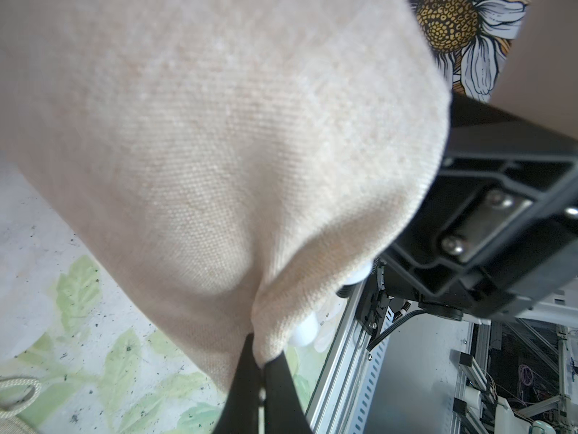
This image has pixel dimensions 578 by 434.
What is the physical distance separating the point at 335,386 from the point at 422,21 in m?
0.59

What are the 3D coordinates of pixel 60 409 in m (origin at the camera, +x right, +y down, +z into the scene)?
(-0.169, 0.134, 0.167)

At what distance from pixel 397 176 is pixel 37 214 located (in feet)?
0.78

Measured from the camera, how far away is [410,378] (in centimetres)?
53.9

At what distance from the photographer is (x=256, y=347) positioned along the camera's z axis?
0.07m

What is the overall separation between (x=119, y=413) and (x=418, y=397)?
585mm

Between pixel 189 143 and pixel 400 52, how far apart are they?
0.147 feet

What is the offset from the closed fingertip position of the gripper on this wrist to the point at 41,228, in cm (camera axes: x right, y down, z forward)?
(-17.6, -4.0, 6.8)

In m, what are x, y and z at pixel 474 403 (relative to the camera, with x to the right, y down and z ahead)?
(0.520, 0.492, 0.763)

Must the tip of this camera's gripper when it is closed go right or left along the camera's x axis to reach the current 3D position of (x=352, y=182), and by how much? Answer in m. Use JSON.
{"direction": "right", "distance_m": 0.024}

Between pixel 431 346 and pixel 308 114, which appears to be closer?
pixel 308 114

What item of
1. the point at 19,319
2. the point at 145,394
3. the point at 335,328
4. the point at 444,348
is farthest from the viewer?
the point at 444,348

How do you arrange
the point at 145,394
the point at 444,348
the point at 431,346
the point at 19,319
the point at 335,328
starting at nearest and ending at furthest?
the point at 19,319, the point at 145,394, the point at 335,328, the point at 431,346, the point at 444,348

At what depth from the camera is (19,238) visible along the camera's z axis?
6.14 inches

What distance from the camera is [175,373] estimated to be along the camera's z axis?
0.22m

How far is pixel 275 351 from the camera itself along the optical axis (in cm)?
7.4

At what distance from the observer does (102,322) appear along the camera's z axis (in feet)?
0.61

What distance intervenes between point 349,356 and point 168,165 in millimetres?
432

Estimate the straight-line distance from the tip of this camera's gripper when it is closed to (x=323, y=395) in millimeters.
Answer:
325

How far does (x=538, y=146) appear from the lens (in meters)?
0.08

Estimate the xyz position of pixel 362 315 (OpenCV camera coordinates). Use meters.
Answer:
(0.119, 0.152, 0.422)

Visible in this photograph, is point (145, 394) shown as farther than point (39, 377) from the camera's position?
Yes

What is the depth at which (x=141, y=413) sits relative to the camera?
0.667 feet

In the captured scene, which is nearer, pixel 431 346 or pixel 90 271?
pixel 90 271

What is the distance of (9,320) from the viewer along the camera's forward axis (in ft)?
0.50

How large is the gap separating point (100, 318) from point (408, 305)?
0.53m

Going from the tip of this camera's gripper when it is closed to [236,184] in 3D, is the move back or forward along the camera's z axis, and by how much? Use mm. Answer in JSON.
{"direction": "back", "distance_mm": 40}
